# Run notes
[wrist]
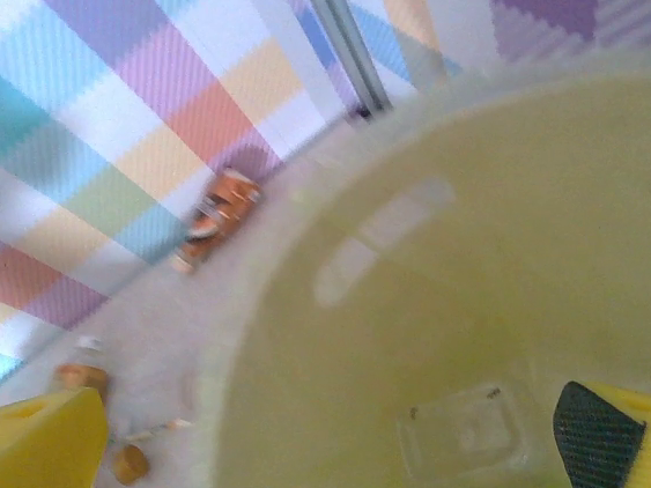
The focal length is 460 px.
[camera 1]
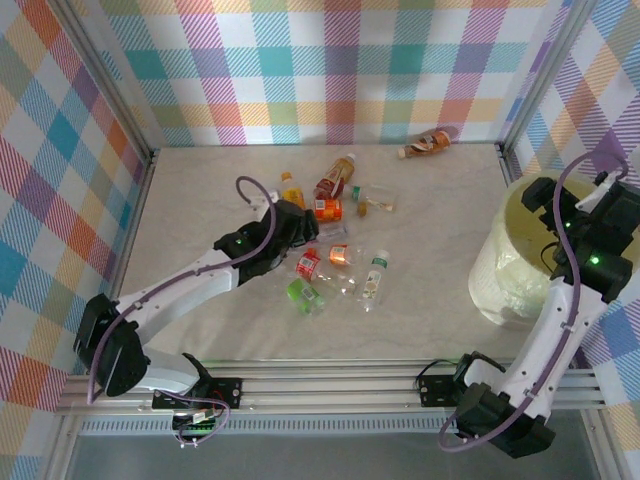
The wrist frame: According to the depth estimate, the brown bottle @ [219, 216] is 626 mm from the camera.
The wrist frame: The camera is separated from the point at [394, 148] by 193 mm.
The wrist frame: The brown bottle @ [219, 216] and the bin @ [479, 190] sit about 471 mm from each other.
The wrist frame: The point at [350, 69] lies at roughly 629 mm from the camera.
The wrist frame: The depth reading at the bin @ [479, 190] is 209 mm.
